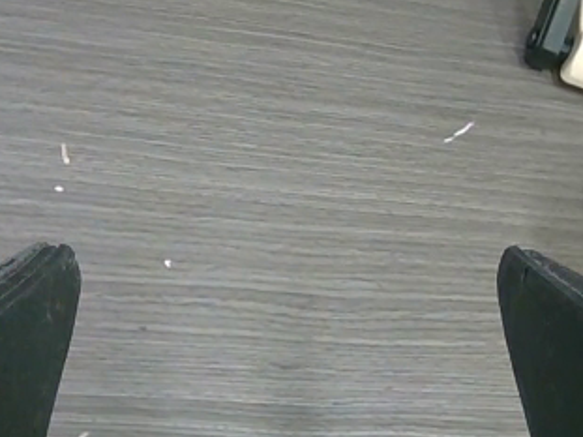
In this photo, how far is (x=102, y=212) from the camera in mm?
298

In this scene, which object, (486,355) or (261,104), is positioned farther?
(261,104)

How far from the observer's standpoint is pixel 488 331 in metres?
0.30

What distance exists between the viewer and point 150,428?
0.849 ft

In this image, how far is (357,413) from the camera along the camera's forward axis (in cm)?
27.5

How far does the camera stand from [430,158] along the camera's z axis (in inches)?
13.61

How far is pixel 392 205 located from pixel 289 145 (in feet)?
0.18

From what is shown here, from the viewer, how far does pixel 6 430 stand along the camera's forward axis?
11.3 centimetres

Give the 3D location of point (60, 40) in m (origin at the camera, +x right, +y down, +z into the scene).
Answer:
(-0.107, -0.083, 0.340)

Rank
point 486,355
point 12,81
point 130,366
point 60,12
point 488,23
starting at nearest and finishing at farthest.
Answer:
point 130,366, point 486,355, point 12,81, point 60,12, point 488,23

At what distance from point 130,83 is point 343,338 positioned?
15.0 centimetres

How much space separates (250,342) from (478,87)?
0.19 m

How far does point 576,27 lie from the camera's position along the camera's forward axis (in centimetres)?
38.1

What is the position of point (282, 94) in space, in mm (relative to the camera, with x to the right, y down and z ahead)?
(-4, -59, 349)

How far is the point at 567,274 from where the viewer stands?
4.93 inches

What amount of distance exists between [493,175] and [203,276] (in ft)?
0.49

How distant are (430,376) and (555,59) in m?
0.19

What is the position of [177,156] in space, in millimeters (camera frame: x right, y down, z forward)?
(-49, -27, 319)

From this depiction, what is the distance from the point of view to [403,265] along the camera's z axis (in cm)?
31.3

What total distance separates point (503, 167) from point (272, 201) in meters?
0.12

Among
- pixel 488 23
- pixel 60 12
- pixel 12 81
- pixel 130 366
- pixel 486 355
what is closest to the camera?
pixel 130 366

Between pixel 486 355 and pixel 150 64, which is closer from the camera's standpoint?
pixel 486 355
